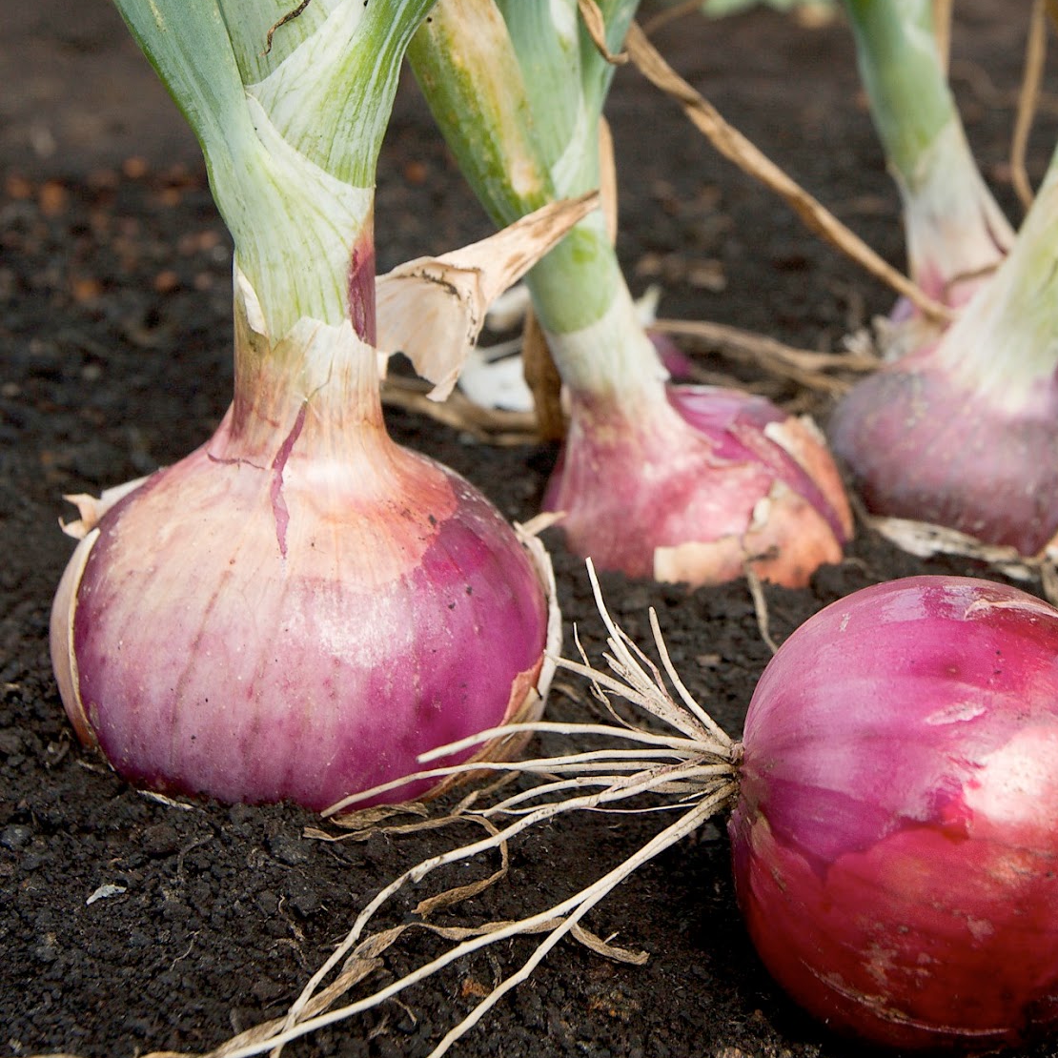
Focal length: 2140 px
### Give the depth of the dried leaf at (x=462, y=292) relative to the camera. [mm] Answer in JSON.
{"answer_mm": 392}

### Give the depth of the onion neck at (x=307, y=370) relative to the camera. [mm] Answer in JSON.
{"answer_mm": 388}

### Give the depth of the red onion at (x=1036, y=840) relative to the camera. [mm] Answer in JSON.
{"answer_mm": 343}

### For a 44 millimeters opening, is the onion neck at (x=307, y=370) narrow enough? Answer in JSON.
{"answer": true}

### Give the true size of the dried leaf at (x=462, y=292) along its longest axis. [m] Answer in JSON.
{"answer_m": 0.049}

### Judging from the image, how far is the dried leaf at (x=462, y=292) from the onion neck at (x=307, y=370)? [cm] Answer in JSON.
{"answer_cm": 3.1}

